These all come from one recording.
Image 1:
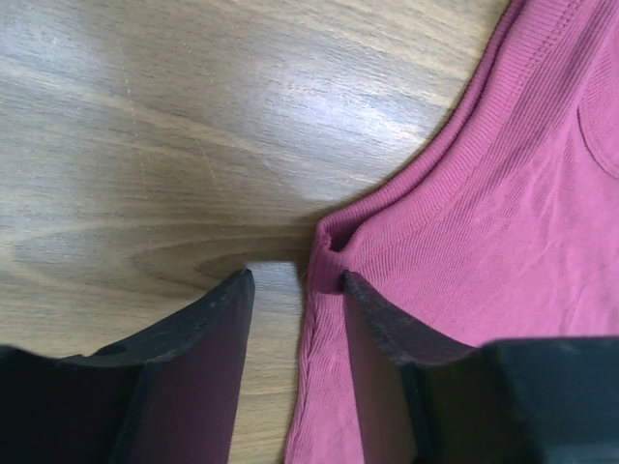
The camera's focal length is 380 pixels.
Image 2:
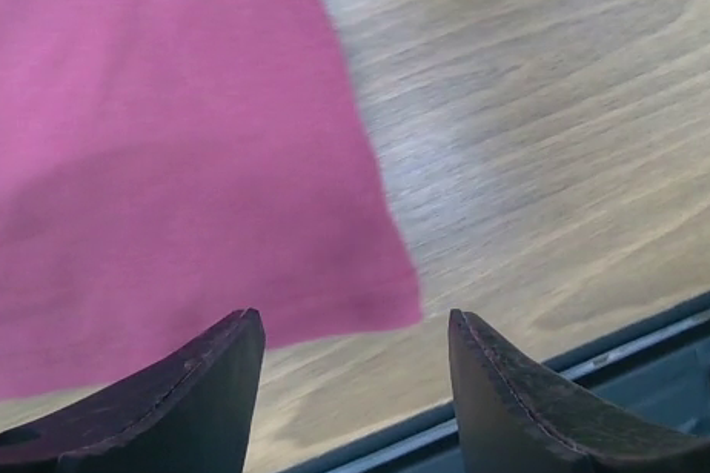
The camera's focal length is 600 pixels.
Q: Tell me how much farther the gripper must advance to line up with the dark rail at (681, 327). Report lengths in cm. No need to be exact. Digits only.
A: 5
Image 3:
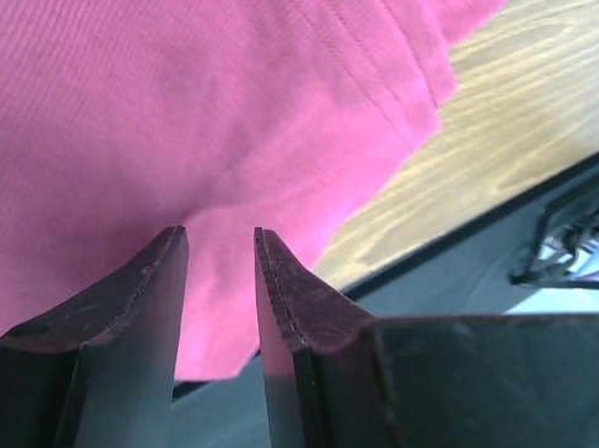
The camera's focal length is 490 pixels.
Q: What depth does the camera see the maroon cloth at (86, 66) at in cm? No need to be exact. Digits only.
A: 11
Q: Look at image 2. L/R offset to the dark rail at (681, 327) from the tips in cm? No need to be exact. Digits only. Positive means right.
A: 13
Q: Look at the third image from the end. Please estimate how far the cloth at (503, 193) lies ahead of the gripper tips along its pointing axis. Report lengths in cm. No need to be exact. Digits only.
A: 5
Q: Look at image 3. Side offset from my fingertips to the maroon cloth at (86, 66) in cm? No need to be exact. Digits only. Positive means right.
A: -3
